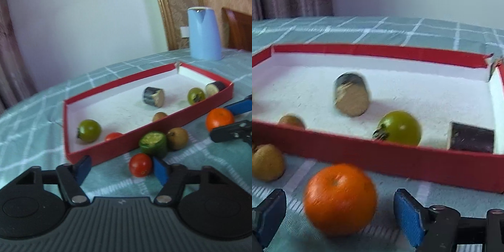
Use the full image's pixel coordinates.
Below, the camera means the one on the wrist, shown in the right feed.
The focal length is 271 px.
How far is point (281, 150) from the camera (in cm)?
21.9
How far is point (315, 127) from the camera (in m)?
0.253
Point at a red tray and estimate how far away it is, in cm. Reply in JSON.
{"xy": [415, 158], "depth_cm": 17.1}
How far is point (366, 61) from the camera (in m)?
0.348
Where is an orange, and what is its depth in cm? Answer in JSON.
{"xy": [340, 199], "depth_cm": 12.7}
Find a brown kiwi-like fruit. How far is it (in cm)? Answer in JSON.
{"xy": [266, 161], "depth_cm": 19.0}
